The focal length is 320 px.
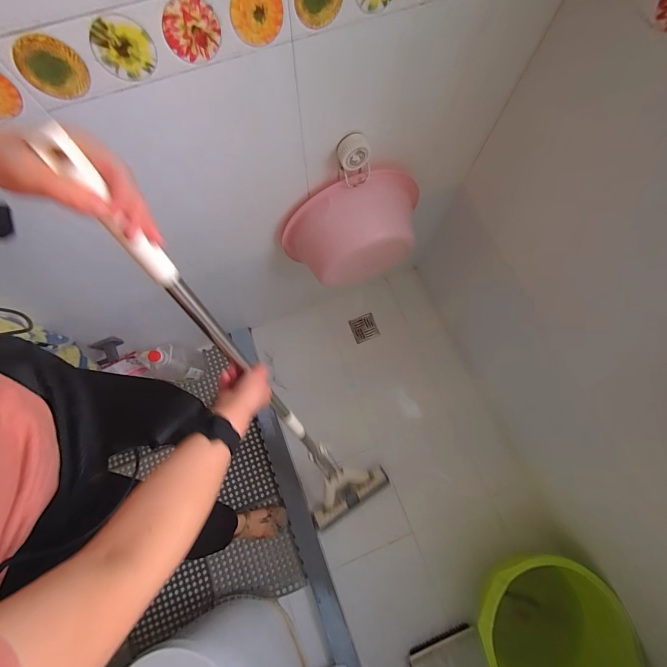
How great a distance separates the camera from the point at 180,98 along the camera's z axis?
518 mm

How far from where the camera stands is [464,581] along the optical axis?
3.475ft

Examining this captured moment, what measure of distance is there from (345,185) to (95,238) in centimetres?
52.2

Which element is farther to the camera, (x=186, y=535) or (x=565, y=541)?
(x=565, y=541)

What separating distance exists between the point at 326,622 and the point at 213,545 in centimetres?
48.6

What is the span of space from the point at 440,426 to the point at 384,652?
742 millimetres

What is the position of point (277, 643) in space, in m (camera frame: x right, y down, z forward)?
(-0.172, 0.960, 0.989)

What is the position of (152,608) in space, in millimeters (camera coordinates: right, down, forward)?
(-597, 909, 1055)

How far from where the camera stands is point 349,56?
17.46 inches

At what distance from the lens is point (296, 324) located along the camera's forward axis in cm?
133.7

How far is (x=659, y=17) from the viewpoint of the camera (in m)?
0.41

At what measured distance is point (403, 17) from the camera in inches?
16.72

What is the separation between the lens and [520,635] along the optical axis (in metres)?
1.02

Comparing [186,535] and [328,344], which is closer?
[186,535]

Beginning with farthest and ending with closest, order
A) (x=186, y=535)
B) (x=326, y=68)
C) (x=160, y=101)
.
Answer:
(x=160, y=101) > (x=326, y=68) > (x=186, y=535)

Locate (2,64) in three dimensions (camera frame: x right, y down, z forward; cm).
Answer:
(-33.1, -27.0, 31.9)

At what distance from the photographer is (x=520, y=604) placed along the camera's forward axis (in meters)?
1.06

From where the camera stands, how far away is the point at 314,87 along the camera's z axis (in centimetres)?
48.8

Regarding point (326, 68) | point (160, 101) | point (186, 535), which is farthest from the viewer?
point (160, 101)

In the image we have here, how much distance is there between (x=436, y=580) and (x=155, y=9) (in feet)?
4.84

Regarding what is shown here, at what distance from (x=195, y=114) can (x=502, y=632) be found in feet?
5.39

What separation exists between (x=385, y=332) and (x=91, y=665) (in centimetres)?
119.9

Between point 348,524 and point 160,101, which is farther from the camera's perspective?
point 348,524
